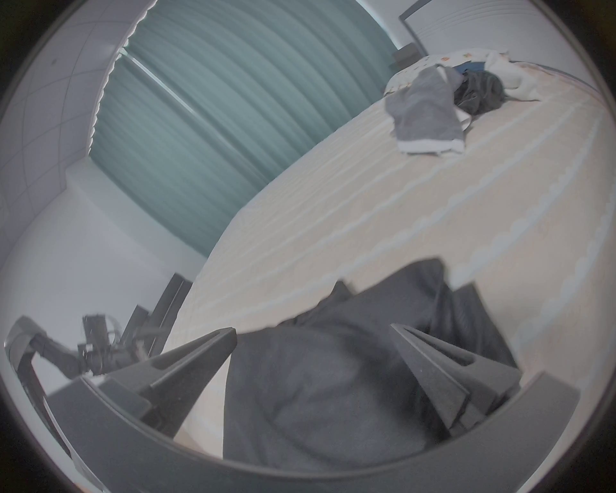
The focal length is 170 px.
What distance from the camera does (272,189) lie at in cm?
98.6

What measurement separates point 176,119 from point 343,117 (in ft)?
5.161

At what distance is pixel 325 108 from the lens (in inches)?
43.86

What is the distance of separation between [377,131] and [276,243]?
488 millimetres

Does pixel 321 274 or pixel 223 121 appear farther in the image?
pixel 223 121

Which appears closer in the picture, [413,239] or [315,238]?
[413,239]

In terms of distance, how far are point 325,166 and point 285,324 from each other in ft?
1.774

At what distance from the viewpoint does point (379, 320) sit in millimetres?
132

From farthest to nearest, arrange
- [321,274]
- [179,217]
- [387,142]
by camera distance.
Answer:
[179,217], [387,142], [321,274]

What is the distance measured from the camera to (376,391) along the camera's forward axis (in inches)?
3.76

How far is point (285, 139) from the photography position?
4.249 ft

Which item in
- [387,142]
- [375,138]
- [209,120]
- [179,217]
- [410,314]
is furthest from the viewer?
[179,217]

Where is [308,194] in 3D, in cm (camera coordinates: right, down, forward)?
(0.1, -15.6, 48.4)

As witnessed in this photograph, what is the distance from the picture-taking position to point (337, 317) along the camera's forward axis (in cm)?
16.2

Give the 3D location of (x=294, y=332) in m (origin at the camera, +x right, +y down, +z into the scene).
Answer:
(-0.016, 0.100, 0.181)

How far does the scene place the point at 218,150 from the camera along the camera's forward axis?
1.342 m

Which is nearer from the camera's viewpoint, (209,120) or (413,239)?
(413,239)

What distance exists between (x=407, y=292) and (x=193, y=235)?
2.551 m

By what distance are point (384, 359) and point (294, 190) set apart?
23.52 inches

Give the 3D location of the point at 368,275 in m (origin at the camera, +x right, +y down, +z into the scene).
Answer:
(0.070, 0.034, 0.187)

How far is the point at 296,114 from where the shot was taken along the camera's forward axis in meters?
1.154

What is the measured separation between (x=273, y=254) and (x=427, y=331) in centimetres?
34.1

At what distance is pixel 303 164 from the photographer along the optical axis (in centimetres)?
88.0
